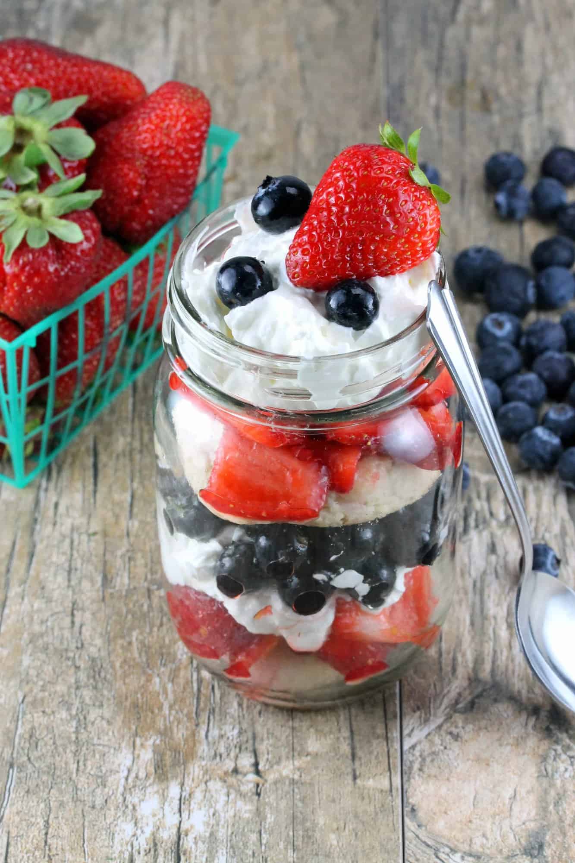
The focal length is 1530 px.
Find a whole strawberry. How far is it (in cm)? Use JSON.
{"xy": [367, 215], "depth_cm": 38.2}
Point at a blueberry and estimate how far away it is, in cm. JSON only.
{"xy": [281, 203], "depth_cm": 39.9}
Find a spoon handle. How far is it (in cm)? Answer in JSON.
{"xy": [474, 400], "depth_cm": 40.3}
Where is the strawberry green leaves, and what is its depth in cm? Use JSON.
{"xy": [412, 155], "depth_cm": 39.5}
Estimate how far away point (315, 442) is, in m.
0.395
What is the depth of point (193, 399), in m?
0.412
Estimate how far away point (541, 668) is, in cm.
45.4
